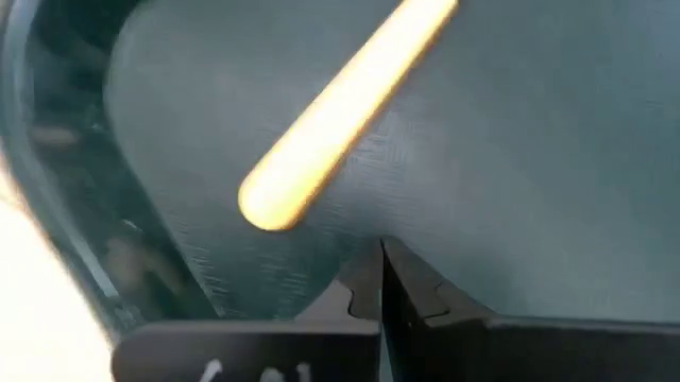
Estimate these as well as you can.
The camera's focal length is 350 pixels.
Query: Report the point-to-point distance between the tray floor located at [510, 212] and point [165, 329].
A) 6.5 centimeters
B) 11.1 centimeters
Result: B)
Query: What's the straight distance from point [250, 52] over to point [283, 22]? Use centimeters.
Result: 1.6 centimeters
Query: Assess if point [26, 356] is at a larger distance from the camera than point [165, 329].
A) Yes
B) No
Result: A)
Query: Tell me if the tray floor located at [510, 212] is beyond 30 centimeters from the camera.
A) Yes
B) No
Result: B)
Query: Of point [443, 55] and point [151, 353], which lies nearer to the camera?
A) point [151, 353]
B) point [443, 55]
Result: A)
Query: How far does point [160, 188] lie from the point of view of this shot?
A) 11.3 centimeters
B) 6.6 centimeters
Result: A)
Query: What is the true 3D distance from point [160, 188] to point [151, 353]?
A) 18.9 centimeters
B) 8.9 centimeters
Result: B)
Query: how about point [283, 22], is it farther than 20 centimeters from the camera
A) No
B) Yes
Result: A)
